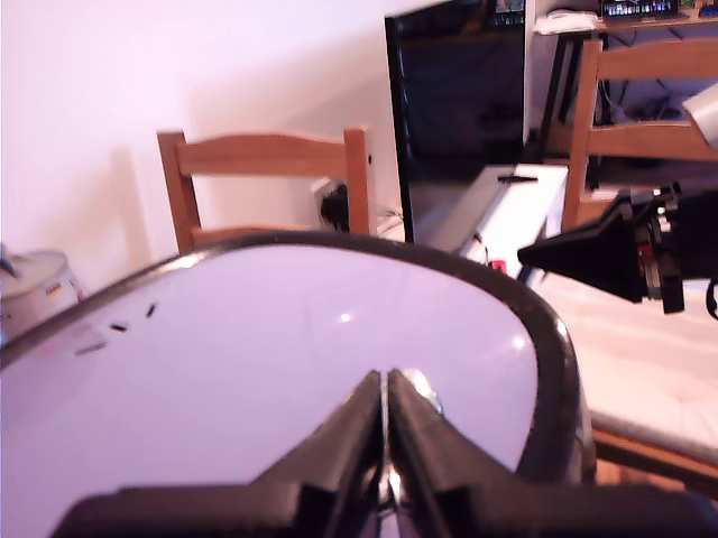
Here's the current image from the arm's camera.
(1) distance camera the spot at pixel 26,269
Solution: Maybe 0.499 m.
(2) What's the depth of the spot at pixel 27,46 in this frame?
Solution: It's 0.637 m away.
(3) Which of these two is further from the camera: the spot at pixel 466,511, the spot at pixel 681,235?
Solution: The spot at pixel 681,235, by depth.
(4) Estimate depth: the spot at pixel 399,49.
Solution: I'd estimate 0.834 m.
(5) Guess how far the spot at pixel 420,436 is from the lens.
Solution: 0.094 m from the camera.
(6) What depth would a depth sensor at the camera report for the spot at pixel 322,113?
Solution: Approximately 1.170 m.
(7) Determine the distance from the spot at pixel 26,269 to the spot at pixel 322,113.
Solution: I'd say 0.796 m.
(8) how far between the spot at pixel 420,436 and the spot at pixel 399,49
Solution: I get 0.837 m.
